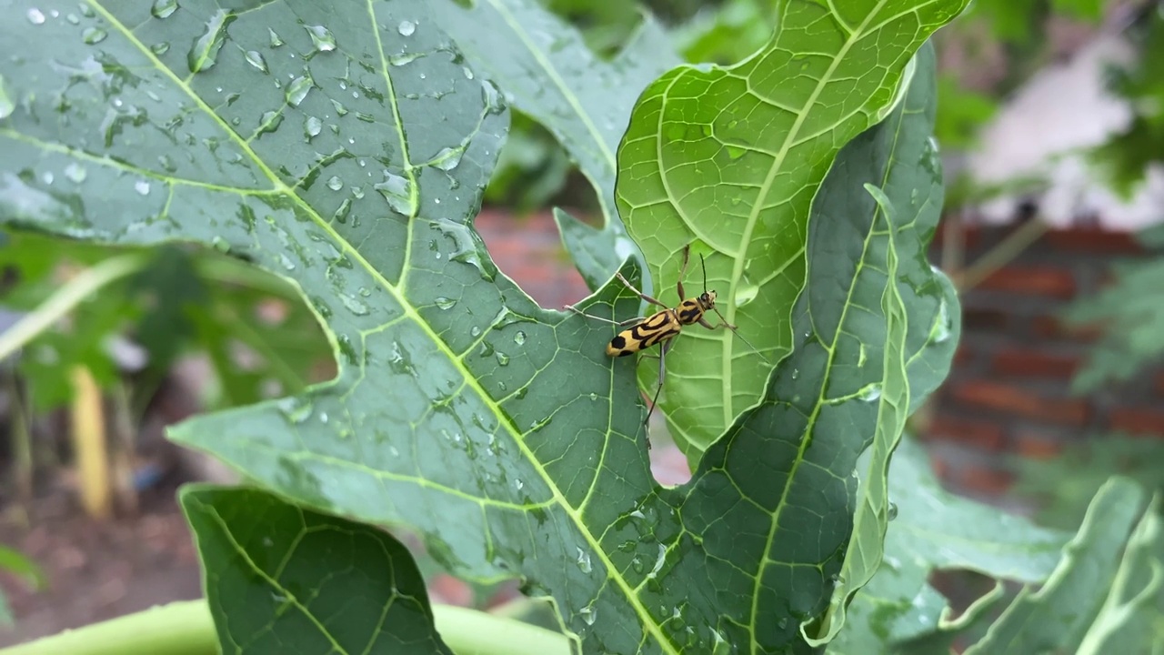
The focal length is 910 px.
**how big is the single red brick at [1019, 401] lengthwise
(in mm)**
190mm

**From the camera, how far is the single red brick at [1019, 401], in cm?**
125.1cm

